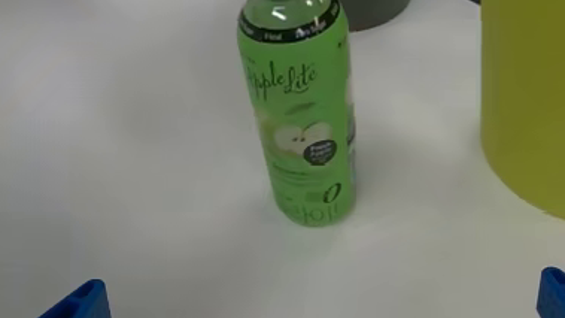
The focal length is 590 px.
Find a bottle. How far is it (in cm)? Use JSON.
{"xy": [294, 48], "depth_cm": 30.3}
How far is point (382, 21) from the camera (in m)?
0.57
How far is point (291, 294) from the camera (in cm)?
38.0
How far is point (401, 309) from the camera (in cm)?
36.6
